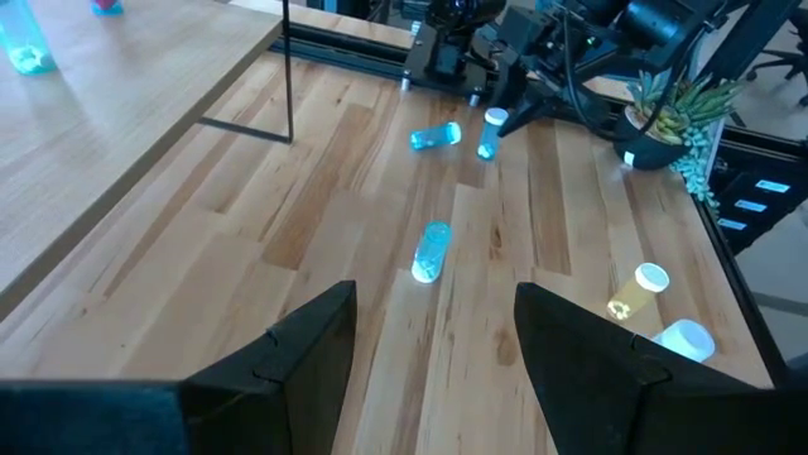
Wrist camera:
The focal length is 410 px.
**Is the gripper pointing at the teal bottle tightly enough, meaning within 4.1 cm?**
no

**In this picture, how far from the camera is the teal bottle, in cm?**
35.6

